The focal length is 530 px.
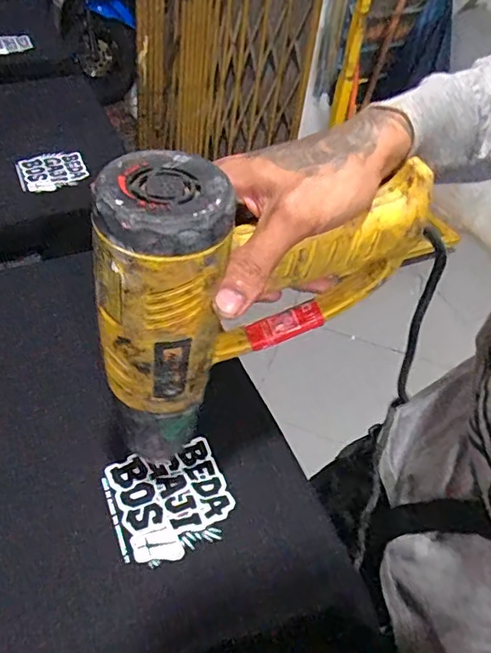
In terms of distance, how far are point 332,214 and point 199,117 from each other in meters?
1.759

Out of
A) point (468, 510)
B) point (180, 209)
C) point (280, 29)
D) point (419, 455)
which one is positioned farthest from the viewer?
point (280, 29)

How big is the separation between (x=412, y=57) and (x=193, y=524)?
6.342 ft

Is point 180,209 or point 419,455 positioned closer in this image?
point 180,209

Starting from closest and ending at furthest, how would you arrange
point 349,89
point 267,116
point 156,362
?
point 156,362
point 349,89
point 267,116

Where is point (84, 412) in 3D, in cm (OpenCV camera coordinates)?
(-20.3, 10.6, 65.5)

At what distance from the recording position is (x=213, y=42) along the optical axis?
65.80 inches

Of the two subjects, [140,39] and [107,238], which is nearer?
[107,238]

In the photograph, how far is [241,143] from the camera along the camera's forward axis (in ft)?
6.669

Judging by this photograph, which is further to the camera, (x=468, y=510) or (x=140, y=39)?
(x=140, y=39)

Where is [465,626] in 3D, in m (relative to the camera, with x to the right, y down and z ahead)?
(0.143, 0.198, 0.382)

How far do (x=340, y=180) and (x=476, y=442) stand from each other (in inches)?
7.59

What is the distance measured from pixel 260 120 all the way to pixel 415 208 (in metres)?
1.850

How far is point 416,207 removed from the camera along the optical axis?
0.305 meters

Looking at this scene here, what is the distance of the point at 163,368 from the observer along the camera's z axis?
30.3 cm

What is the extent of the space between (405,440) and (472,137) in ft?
0.944

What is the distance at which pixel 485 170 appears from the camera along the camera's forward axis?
360mm

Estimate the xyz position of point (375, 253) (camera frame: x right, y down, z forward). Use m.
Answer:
(0.075, -0.044, 0.317)

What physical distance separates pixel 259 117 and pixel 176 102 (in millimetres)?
361

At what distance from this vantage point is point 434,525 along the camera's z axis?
1.359 feet

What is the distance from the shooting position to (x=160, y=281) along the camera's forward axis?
0.253 metres

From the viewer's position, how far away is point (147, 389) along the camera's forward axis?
0.317m

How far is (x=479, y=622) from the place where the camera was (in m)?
0.373
